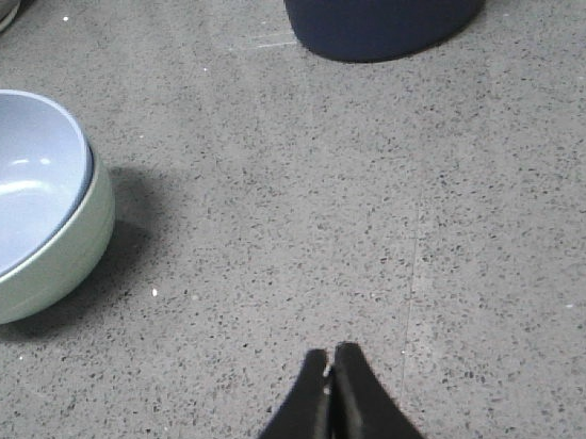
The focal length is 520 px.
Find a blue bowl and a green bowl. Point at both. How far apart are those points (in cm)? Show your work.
Blue bowl: at (29, 180), depth: about 34.6 cm
Green bowl: at (55, 266), depth: about 26.9 cm
Gap across the image: about 7.8 cm
Depth gap = 34.6 - 26.9 = 7.7 cm
Distance = sqrt(gap across the image^2 + depth gap^2) = sqrt(7.8^2 + 7.7^2) = 11.0 cm
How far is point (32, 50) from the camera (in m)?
0.541
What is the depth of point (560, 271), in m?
0.251
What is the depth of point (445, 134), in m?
0.328
